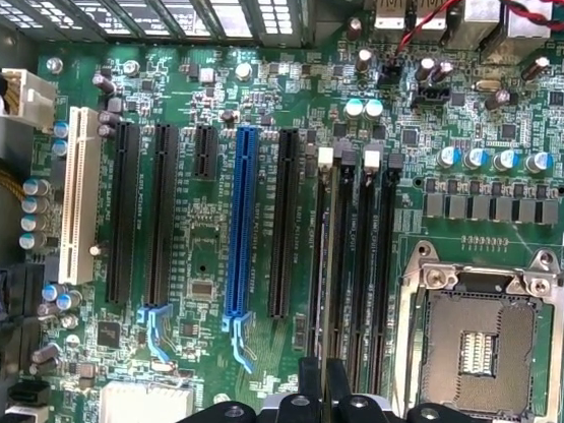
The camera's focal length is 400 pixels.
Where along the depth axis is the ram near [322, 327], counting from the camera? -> 193 mm
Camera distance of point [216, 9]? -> 173 mm
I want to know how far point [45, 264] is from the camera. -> 207 mm
